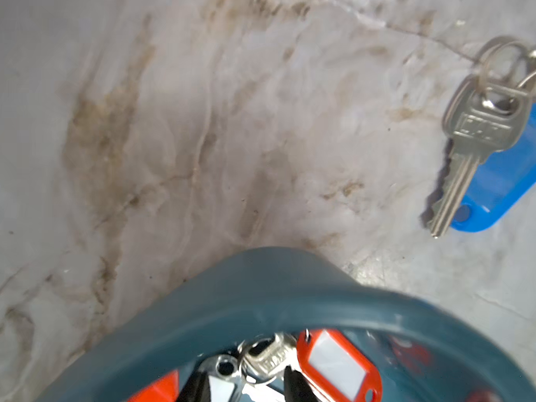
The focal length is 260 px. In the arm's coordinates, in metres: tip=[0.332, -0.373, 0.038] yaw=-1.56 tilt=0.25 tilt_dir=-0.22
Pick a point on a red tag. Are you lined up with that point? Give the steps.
Red tag: at (338, 376)
Going straight down, the gripper lands at: (246, 349)
Offset right in the picture ~ 0.038 m
Offset up in the picture ~ -0.007 m
Picture right, in the arm's axes = (cos(yaw), sin(yaw)) = (cos(-1.56), sin(-1.56)) = (0.011, -1.000)
Picture up, in the arm's axes = (-sin(yaw), cos(yaw)) = (1.000, 0.011)
Move = offset right * picture right + offset up * picture up = 0.038 * (0.011, -1.000) + (-0.007) * (1.000, 0.011) = (-0.007, -0.038) m
New position = tip + move = (0.332, -0.373) + (-0.007, -0.038) = (0.325, -0.411) m
Length of the move = sqrt((-0.007)**2 + (-0.038)**2) = 0.039 m
Lined up (within 0.02 m)? 0.039 >= 0.02, so no
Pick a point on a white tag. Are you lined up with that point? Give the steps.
White tag: at (220, 397)
Going straight down, the gripper lands at: (246, 349)
Offset right in the picture ~ -0.011 m
Offset up in the picture ~ -0.018 m
Picture right, in the arm's axes = (cos(yaw), sin(yaw)) = (cos(-1.56), sin(-1.56)) = (0.011, -1.000)
Picture up, in the arm's axes = (-sin(yaw), cos(yaw)) = (1.000, 0.011)
Move = offset right * picture right + offset up * picture up = -0.011 * (0.011, -1.000) + (-0.018) * (1.000, 0.011) = (-0.018, 0.011) m
New position = tip + move = (0.332, -0.373) + (-0.018, 0.011) = (0.314, -0.362) m
Length of the move = sqrt((-0.018)**2 + 0.011**2) = 0.021 m
Lined up (within 0.02 m)? 0.021 >= 0.02, so no
